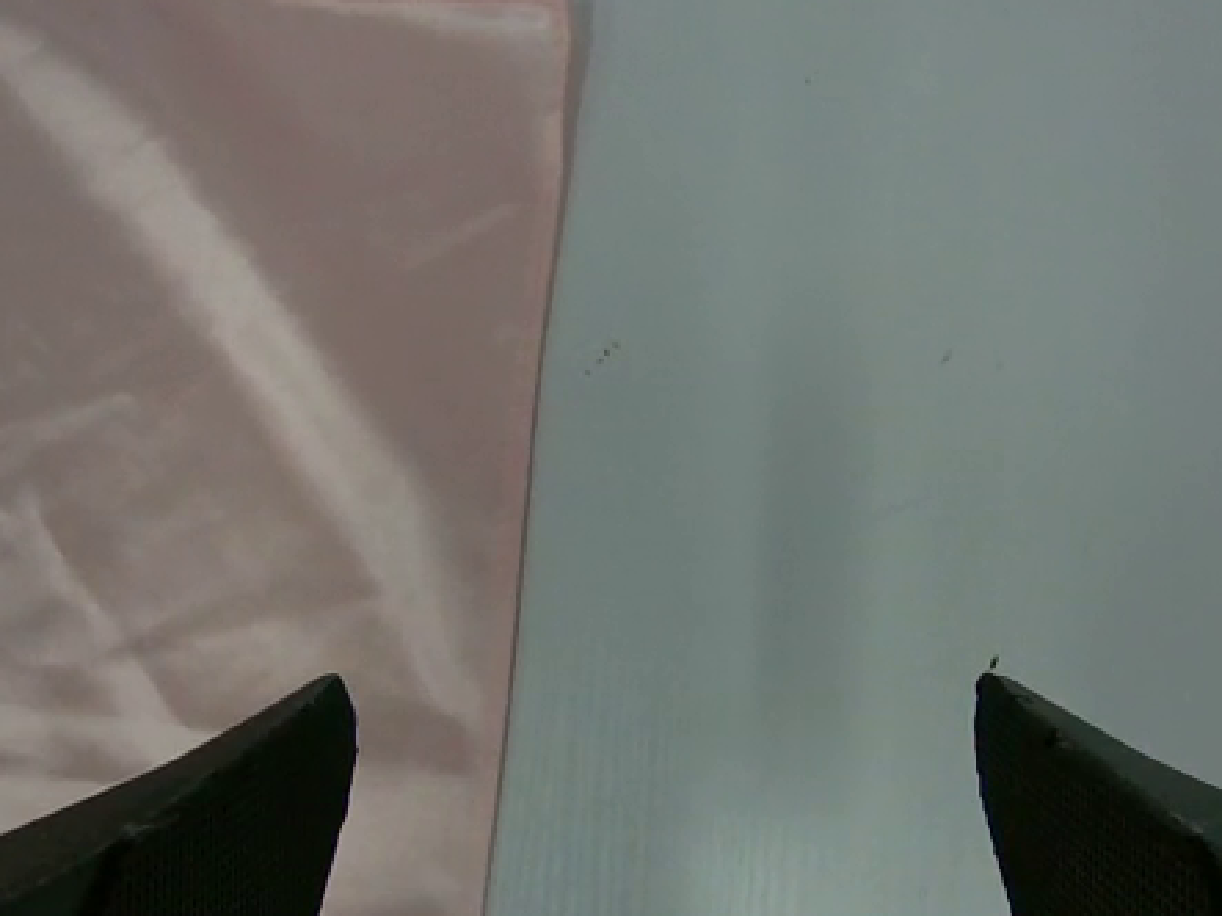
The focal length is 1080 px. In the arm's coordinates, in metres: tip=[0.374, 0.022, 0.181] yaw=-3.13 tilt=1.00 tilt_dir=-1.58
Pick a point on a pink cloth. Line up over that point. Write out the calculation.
Pink cloth: at (172, 252)
Going straight down, the gripper lands at: (642, 669)
Gap right in the picture ≈ -0.144 m
Gap up in the picture ≈ 0.127 m
Picture right, in the arm's axes = (cos(yaw), sin(yaw)) = (cos(-3.13), sin(-3.13)) = (-1.000, -0.012)
Picture up, in the arm's axes = (-sin(yaw), cos(yaw)) = (0.012, -1.000)
Move = gap right · picture right + gap up · picture up = -0.144 · (-1.000, -0.012) + 0.127 · (0.012, -1.000) = (0.146, -0.125) m
Goal = tip + move = (0.374, 0.022) + (0.146, -0.125) = (0.520, -0.103) m
Distance to move = √(0.146² + (-0.125)²) = 0.192 m
Lined up before moving (within 0.02 m)? 0.192 ≥ 0.02, so no
